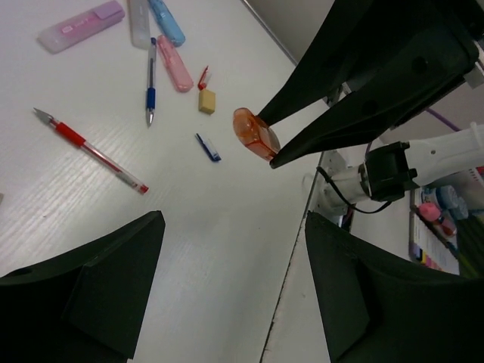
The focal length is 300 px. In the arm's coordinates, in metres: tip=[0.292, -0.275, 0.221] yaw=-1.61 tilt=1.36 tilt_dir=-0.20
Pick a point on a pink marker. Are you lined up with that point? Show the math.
Pink marker: pixel (59, 37)
Spot straight below the gripper: (116, 270)
Gap right in the picture ≈ -0.109 m
Gap up in the picture ≈ 0.236 m
Picture right, in the arm's axes = (cos(yaw), sin(yaw)) = (cos(-1.61), sin(-1.61)) = (-0.039, -0.999)
Picture up, in the arm's axes = (-sin(yaw), cos(yaw)) = (0.999, -0.039)
Move = gap right × picture right + gap up × picture up = -0.109 × (-0.039, -0.999) + 0.236 × (0.999, -0.039) = (0.240, 0.100) m
New position = tip + move = (0.292, -0.275) + (0.240, 0.100) = (0.532, -0.175) m
Length of the move = √(0.240² + 0.100²) = 0.260 m
Lined up (within 0.02 m)? 0.260 ≥ 0.02, so no
